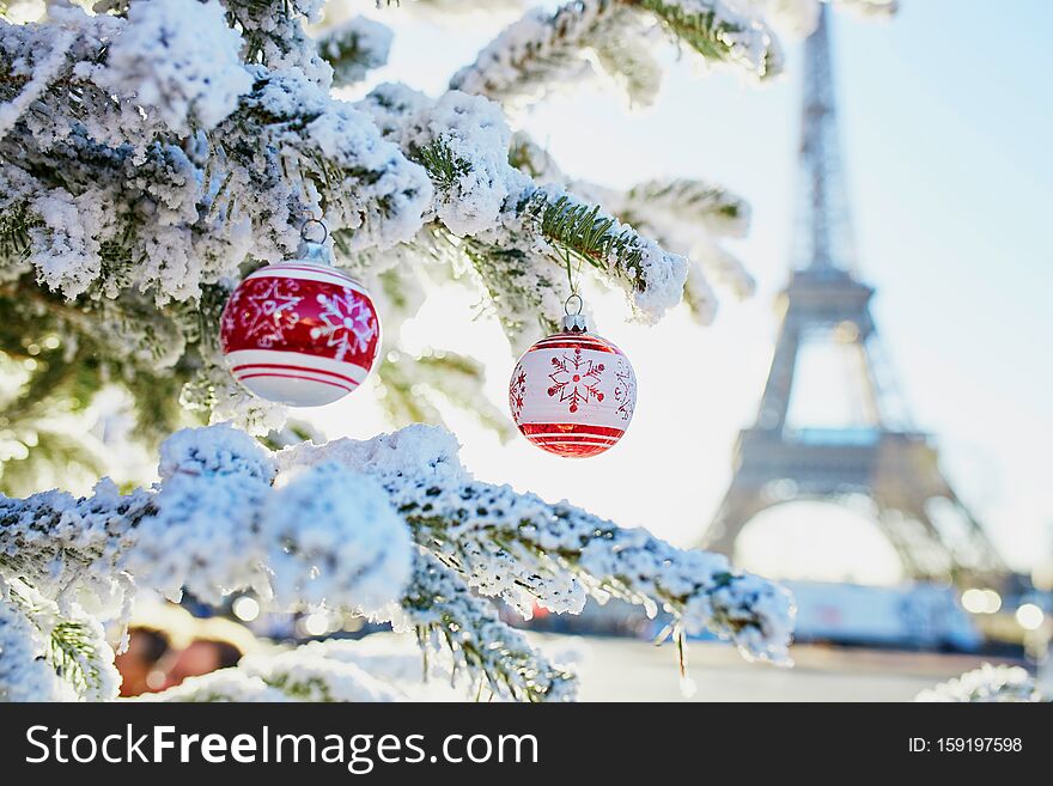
The true width of the white and red christmas bauble at (299,333) is three inches.
